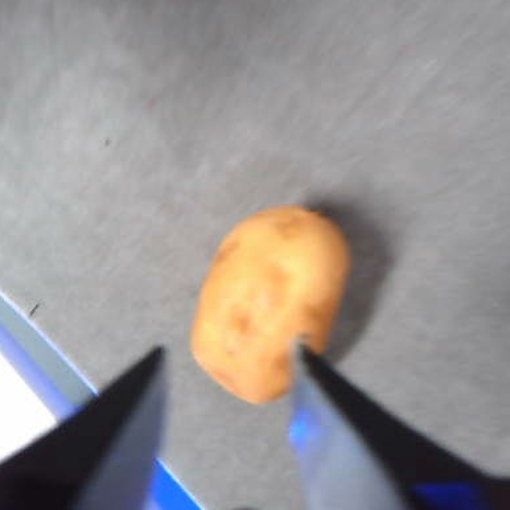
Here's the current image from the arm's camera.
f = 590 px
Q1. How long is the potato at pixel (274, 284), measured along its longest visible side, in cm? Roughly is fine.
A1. I'd say 9cm.

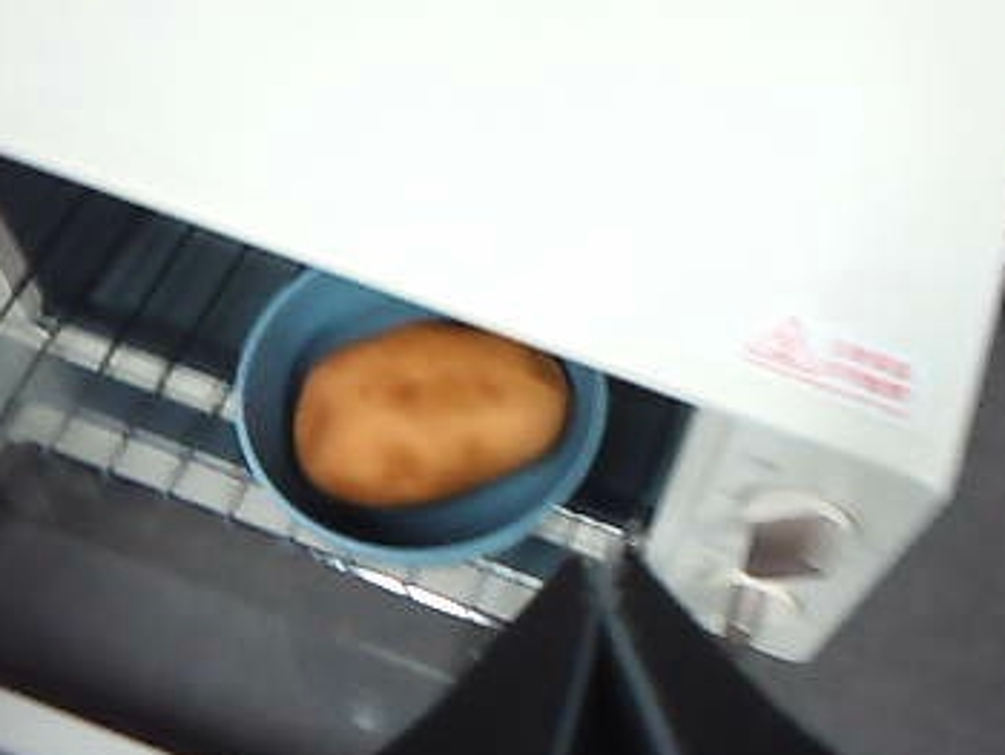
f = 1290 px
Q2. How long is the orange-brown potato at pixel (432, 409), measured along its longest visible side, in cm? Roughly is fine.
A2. I'd say 9cm.

